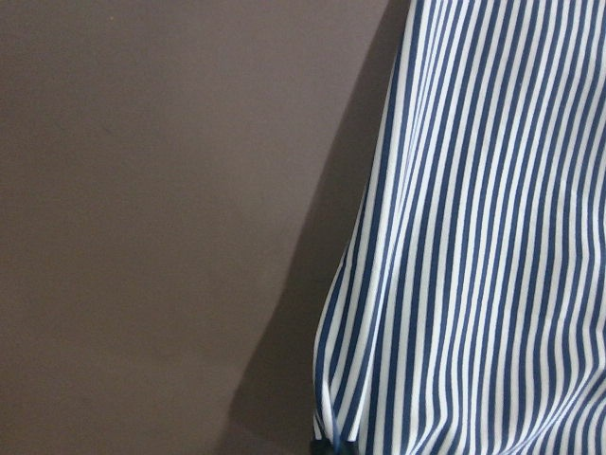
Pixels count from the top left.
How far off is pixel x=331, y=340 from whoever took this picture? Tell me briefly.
Its depth is about 18.2 centimeters.
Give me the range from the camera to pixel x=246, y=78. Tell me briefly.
I'd say 19.3 centimeters.
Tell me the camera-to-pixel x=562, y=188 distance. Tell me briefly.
Around 21.5 centimeters.
